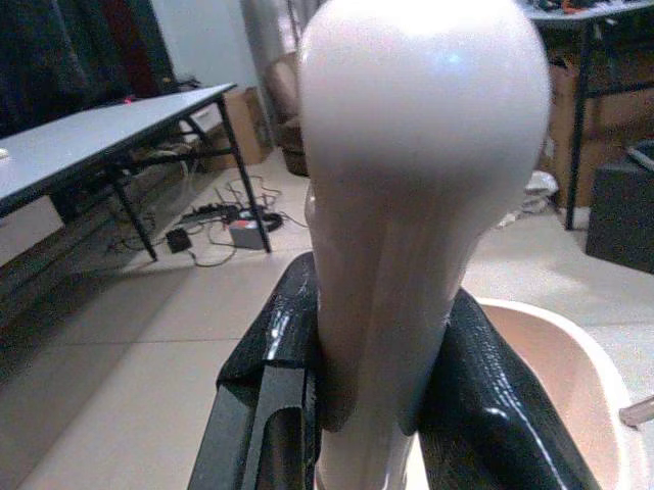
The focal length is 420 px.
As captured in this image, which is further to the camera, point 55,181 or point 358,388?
point 55,181

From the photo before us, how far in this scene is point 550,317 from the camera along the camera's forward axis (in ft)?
1.391

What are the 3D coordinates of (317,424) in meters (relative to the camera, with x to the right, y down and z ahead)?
(-0.002, 0.027, 0.063)

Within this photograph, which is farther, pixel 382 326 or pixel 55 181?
pixel 55 181

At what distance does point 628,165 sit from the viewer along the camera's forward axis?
105.2cm

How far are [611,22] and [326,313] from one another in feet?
4.698

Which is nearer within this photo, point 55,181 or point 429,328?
point 429,328

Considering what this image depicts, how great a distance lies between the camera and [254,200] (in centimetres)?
150.0

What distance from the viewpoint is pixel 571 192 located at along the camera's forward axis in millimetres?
1300

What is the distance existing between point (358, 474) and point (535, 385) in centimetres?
4.1

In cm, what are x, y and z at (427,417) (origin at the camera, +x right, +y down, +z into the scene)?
(1.7, 3.0, 7.3)

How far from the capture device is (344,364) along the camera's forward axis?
0.063 m

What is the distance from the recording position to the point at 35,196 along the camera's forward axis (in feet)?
2.413

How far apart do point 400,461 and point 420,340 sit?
1.72 inches

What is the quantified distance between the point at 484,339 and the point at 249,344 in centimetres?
3.9

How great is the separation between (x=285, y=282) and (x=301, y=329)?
0.019 m

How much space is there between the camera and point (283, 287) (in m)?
0.078

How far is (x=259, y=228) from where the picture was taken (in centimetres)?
153.9

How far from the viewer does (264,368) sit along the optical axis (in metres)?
0.062

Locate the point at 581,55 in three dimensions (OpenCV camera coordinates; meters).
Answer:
(0.673, -0.508, 1.117)
